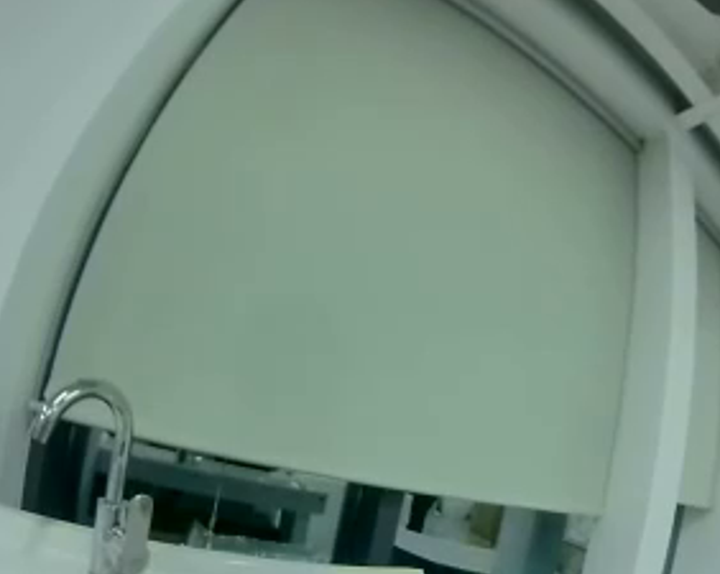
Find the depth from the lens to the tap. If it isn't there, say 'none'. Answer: 37.9 cm
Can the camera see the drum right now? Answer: no
